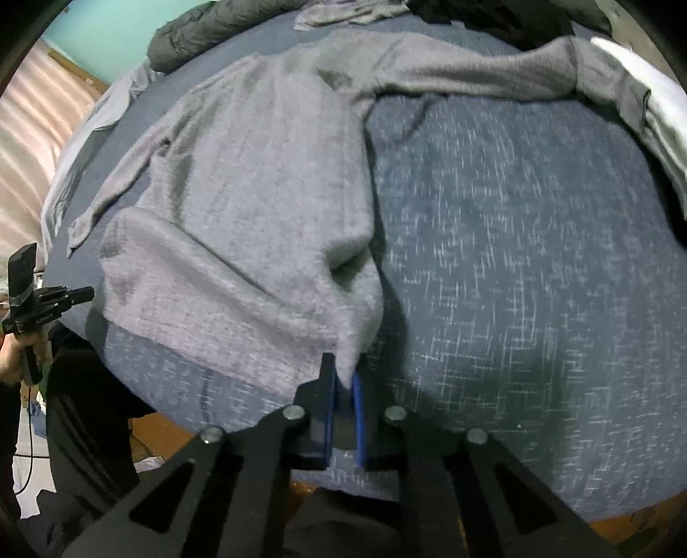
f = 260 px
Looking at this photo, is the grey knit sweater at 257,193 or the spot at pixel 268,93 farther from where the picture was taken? the spot at pixel 268,93
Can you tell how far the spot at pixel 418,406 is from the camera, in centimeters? 14cm
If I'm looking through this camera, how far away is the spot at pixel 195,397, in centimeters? 20cm
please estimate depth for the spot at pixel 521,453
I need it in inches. 4in
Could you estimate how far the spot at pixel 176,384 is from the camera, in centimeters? 21cm
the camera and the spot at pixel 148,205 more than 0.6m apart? no
